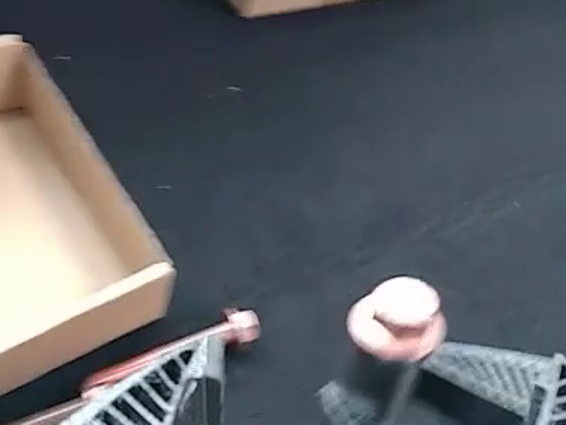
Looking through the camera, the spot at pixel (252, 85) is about 43.8 cm away.
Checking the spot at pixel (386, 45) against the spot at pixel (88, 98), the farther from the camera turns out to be the spot at pixel (386, 45).
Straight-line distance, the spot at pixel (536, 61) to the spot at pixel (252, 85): 26.3 cm.
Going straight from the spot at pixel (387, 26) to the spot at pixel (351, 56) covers 5.9 cm.
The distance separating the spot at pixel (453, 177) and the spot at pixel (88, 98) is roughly 23.2 cm.
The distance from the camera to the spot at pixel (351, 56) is 48.9 cm.
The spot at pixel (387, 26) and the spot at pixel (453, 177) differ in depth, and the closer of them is the spot at pixel (453, 177).
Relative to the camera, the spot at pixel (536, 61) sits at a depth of 56.8 cm.
